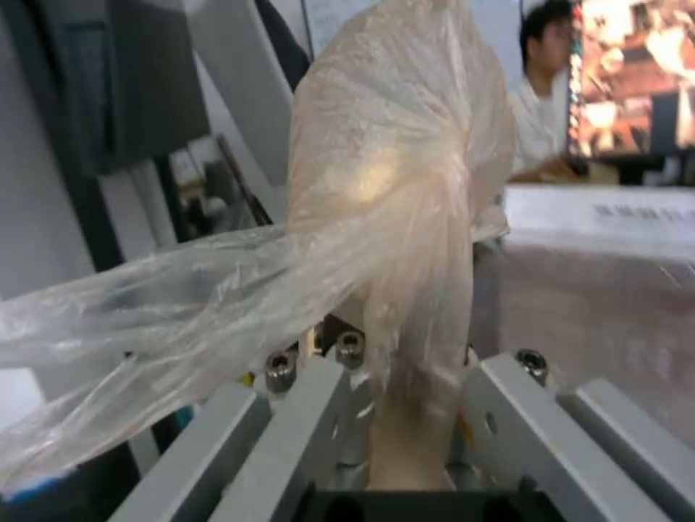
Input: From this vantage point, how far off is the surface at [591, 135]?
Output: 37.4 in or so.
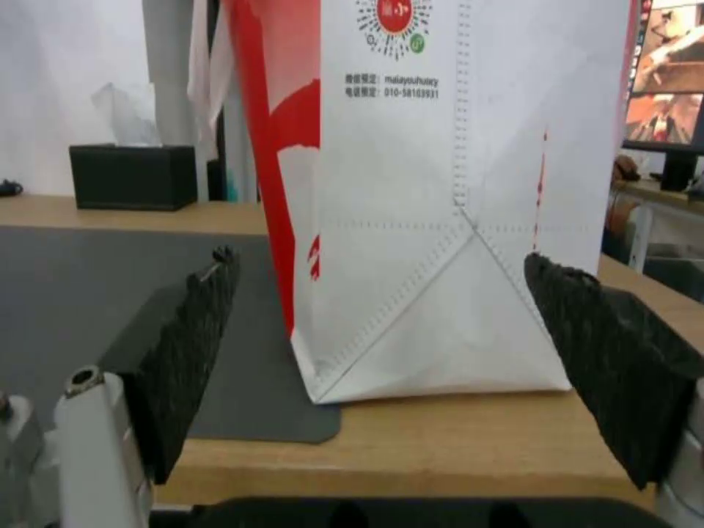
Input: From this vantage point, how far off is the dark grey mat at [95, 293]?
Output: 15.4 in or so.
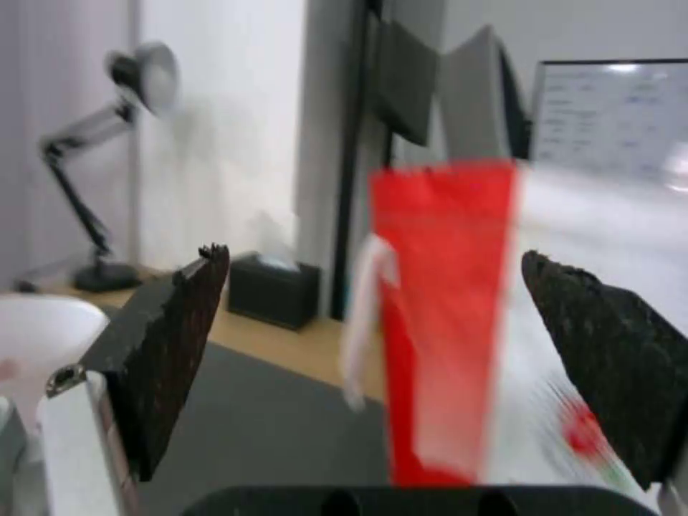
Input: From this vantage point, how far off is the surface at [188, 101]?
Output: 37.1 in or so.
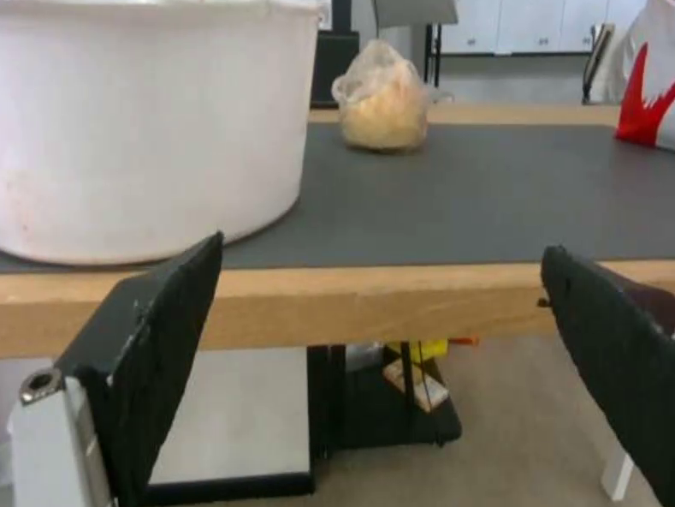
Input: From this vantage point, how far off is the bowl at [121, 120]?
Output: 7.0 in or so.
